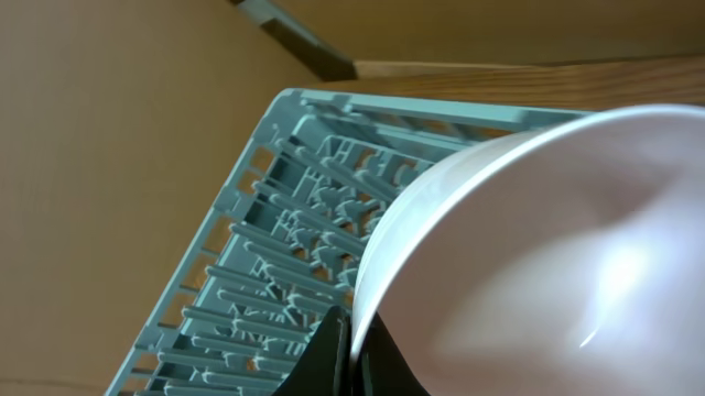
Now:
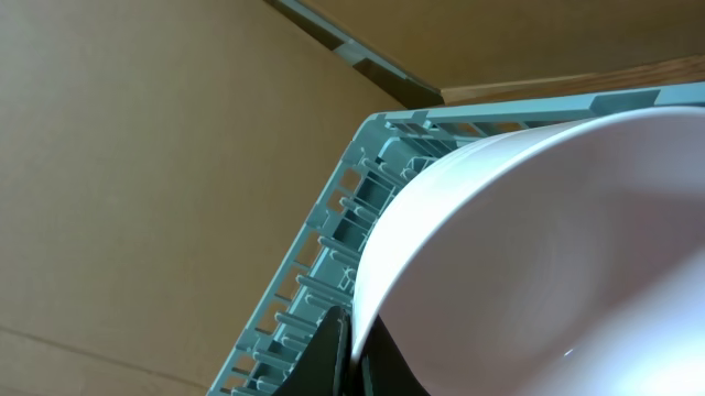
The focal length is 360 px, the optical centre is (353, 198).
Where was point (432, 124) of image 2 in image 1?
[353, 109]
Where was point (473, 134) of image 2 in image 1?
[395, 124]
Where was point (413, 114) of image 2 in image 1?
[334, 97]
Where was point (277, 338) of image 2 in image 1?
[184, 332]
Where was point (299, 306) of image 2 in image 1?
[207, 297]
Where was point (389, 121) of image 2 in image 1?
[305, 99]
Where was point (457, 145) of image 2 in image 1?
[378, 131]
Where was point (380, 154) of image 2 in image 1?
[294, 132]
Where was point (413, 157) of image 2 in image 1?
[329, 136]
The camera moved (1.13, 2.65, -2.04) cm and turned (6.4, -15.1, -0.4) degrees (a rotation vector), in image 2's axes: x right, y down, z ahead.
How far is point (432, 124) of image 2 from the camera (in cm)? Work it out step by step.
Same point in image 1: (353, 109)
Lens distortion: small
Without the rotation = (353, 109) rotated by (-6.4, 15.1, 0.4) degrees = (450, 149)
Disparity in y = 149 − 124 = 25 px
Pixels from centre = 149 − 198 = -49 px
Depth = (focal length × move down − pixels from centre × move ahead) ÷ disparity = (360 × 2.65 − (-49) × (-2.04)) ÷ 25 = (954 − 99.96) ÷ 25 = 854.04 ÷ 25 = 34.2 cm
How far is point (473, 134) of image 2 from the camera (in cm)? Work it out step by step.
Same point in image 1: (395, 124)
Lens distortion: small
Without the rotation = (395, 124) rotated by (-6.4, 15.1, 0.4) degrees = (496, 162)
Disparity in y = 162 − 134 = 28 px
Pixels from centre = 162 − 198 = -36 px
Depth = (focal length × move down − pixels from centre × move ahead) ÷ disparity = (360 × 2.65 − (-36) × (-2.04)) ÷ 28 = (954 − 73.44) ÷ 28 = 880.56 ÷ 28 = 31.4 cm
